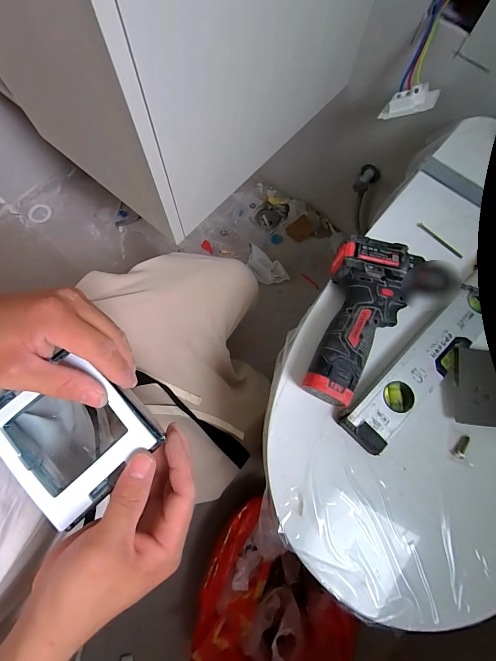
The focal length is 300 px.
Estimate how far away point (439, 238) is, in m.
0.415
